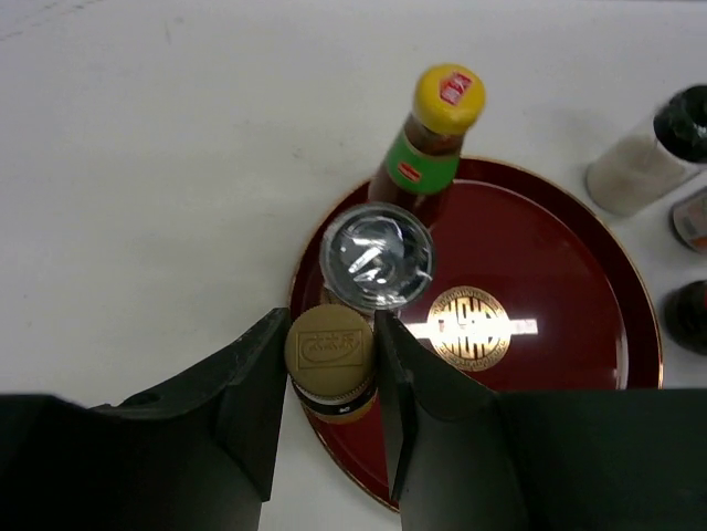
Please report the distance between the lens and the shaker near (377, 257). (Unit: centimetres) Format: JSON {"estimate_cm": 22.9}
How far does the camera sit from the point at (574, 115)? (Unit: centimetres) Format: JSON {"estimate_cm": 44.0}
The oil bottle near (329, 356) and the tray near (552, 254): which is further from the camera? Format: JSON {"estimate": "tray"}
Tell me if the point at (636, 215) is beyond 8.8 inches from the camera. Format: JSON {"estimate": true}
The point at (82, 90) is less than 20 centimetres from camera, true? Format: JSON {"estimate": false}
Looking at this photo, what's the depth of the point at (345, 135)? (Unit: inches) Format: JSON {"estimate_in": 16.2}
